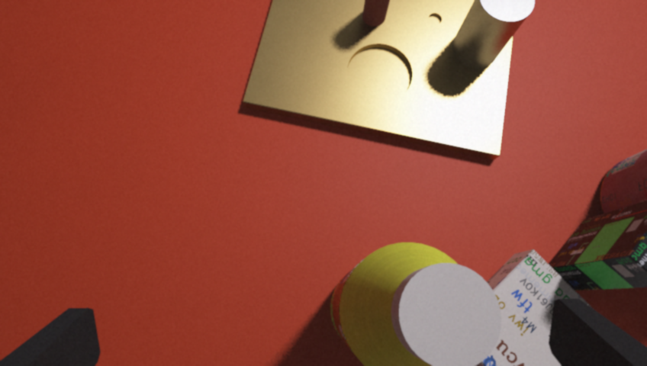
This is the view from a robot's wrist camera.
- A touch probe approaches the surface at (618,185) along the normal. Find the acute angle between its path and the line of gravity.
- 90 degrees
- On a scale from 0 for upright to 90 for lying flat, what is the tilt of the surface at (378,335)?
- 24 degrees
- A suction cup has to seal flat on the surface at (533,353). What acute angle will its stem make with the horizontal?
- 90 degrees
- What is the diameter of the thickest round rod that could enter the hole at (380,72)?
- 5 cm
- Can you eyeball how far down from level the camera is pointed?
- 74 degrees
